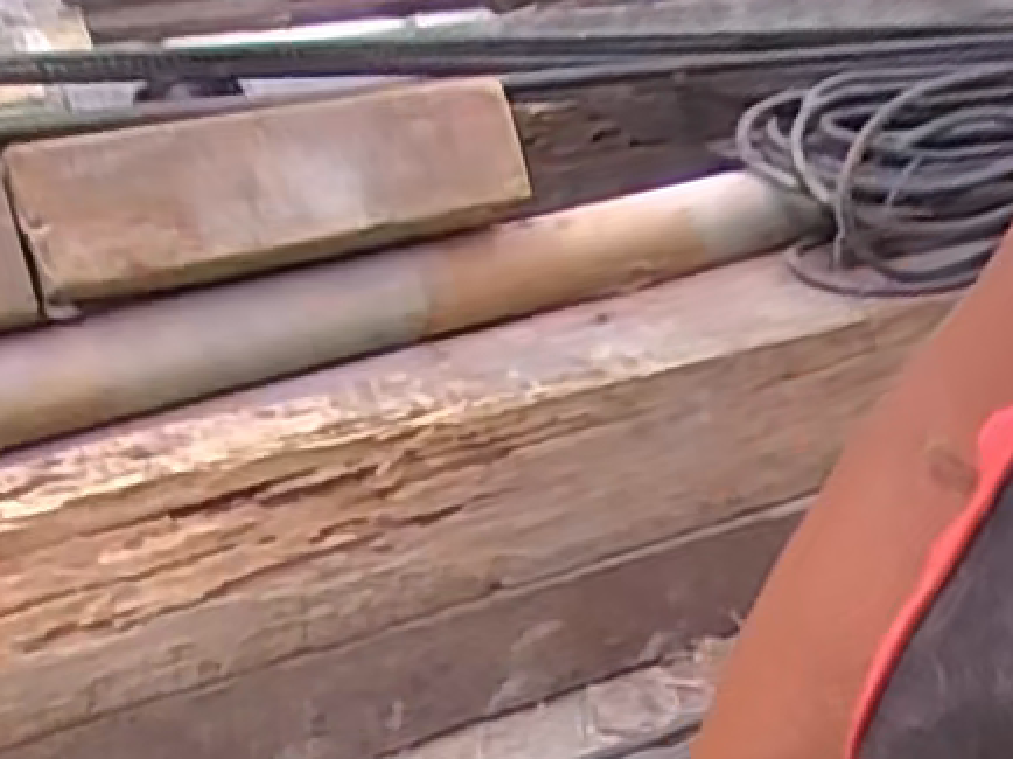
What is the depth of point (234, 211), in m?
0.782
